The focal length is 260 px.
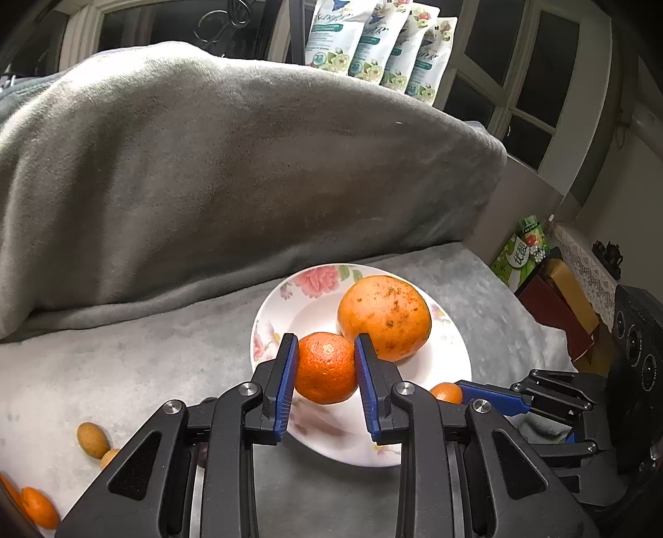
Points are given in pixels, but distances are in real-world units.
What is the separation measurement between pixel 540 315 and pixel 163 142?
0.896 meters

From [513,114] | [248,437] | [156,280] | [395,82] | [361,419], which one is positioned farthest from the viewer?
[513,114]

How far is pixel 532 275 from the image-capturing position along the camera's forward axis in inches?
22.33

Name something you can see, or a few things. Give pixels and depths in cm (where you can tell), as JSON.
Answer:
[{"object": "brownish longan", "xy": [92, 440]}, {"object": "mandarin", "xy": [326, 367], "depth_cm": 11.2}, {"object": "white flowered plate", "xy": [452, 364], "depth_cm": 19.1}, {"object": "small kumquat", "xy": [446, 392], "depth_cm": 13.5}, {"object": "big spotted orange", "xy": [384, 317], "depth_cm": 17.0}, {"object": "grey blanket", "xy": [207, 174], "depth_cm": 14.2}]

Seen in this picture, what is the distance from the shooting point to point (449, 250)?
0.366 metres

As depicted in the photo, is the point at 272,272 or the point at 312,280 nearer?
the point at 312,280

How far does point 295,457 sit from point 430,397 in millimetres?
117

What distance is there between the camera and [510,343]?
251 mm

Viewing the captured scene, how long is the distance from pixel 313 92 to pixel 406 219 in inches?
7.50

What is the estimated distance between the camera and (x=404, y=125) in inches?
7.72

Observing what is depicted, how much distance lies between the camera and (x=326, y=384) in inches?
4.47

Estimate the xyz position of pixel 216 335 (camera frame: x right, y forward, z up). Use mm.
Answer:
(-90, 189, -49)

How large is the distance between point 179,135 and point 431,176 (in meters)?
0.255

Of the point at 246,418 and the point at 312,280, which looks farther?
the point at 312,280

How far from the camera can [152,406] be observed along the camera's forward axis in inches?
5.18

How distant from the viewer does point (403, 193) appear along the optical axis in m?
0.260

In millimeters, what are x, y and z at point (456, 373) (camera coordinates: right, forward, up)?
(108, 183, -82)

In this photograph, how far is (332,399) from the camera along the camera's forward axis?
118 millimetres
